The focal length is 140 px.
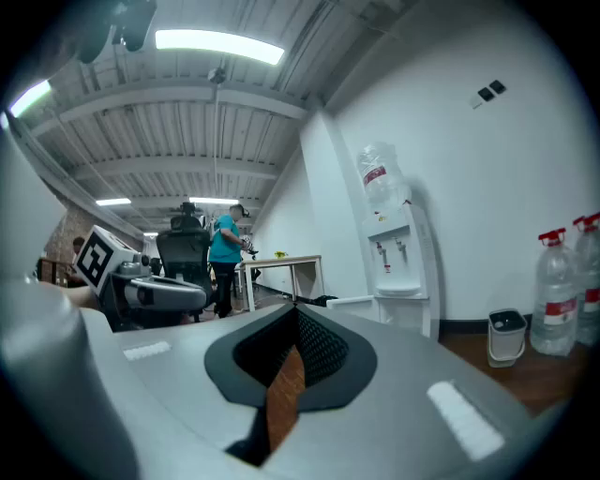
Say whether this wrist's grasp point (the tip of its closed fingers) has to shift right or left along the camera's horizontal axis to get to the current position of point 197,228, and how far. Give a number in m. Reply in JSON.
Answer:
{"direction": "left", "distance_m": 0.839}

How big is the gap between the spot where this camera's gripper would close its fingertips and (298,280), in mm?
2445

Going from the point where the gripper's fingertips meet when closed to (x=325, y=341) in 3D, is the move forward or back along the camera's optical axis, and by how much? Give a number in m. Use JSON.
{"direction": "back", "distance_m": 0.035}

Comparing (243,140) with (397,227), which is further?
(243,140)

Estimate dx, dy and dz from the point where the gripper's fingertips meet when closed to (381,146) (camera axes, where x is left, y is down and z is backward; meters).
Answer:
(-0.514, -0.600, -0.621)

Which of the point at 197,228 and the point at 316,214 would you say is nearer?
the point at 197,228

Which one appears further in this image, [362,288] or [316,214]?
[316,214]

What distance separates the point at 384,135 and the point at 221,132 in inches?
102.02

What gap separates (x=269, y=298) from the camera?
2937mm

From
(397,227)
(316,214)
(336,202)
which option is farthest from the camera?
(316,214)

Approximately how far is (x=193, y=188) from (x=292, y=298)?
153.13 inches

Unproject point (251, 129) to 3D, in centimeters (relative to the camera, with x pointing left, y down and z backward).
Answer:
(86.9, -190.5, -216.3)

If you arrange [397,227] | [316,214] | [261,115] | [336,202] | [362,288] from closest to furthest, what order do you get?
[397,227] → [362,288] → [336,202] → [316,214] → [261,115]

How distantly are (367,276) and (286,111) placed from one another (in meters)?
2.257

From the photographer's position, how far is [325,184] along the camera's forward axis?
4.657 ft

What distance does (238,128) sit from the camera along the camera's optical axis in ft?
6.799

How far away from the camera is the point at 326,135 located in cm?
137.2

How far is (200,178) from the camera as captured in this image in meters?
3.058

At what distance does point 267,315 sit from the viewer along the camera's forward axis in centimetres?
8.9

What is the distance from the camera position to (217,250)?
1610mm

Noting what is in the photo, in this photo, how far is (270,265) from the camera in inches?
62.97

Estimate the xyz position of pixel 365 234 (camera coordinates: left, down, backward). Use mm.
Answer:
(-386, 2, -790)

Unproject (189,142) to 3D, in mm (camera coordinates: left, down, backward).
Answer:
(2084, -1741, -2008)

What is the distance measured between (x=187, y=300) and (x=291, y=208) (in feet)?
8.792

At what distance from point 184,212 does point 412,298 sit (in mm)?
1690

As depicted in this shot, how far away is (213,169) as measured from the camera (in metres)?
2.493

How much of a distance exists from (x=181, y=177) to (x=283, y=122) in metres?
2.840
